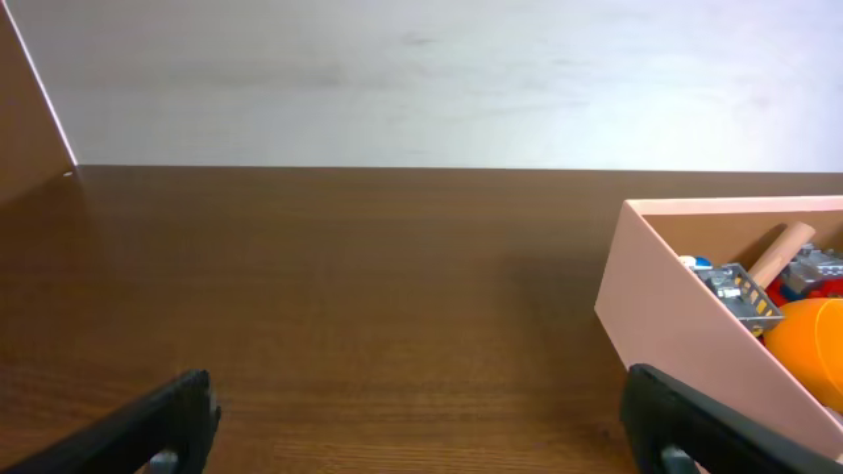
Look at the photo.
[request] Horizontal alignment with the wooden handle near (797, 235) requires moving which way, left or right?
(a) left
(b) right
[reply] (b)
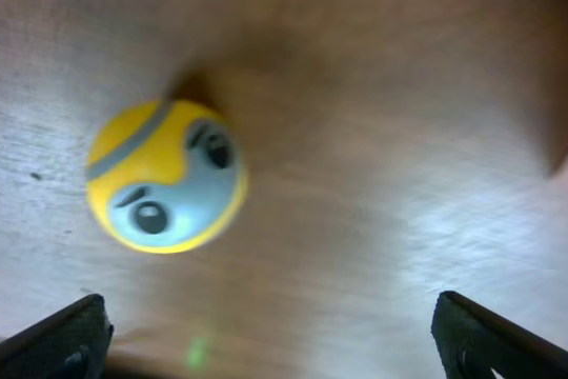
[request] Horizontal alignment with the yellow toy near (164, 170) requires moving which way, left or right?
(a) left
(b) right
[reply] (a)
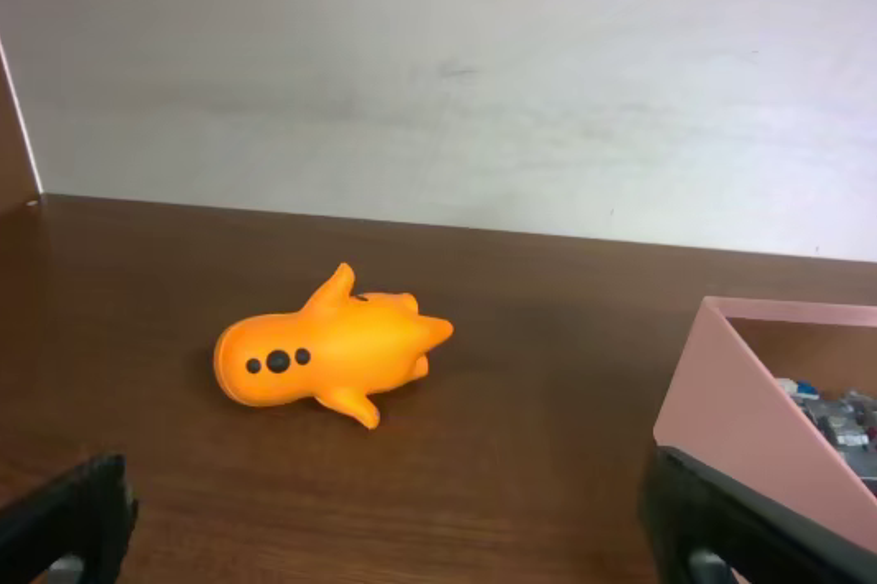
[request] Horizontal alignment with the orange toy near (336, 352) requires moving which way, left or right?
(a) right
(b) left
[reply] (b)
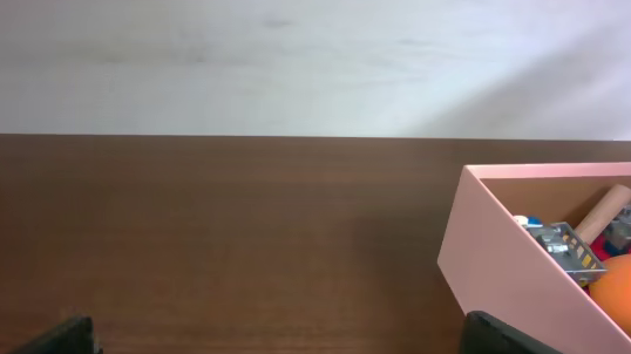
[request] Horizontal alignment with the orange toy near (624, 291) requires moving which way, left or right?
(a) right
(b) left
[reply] (a)
